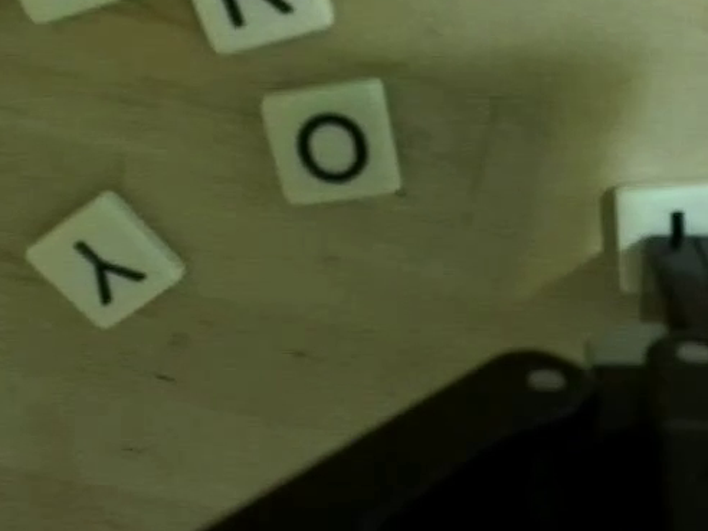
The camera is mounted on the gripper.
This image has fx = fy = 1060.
<question>Report the point-to-point distance between the surface at [125, 216] and the lone letter tile at [674, 206]. Use meters. Tell me briefly.</question>
<answer>Estimated: 0.088 m.</answer>
<question>Tell me how far into the scene the surface at [619, 275] sits, measured from the camera. Use meters. Tell me briefly.</question>
<answer>About 0.170 m from the camera.</answer>
<question>Looking at this photo, what's the depth of the surface at [264, 33] in meters? Tell me briefly.</question>
<answer>About 0.156 m from the camera.</answer>
<question>How far is the surface at [348, 418] beyond the lone letter tile at [674, 206] as seen from the camera in meters? Answer in a sentence.</question>
<answer>The surface at [348, 418] is farther by 0.033 m.</answer>
<question>Estimate how far from the lens the surface at [125, 216] is. Use meters. Answer in a sentence.</question>
<answer>The depth is 0.177 m.</answer>
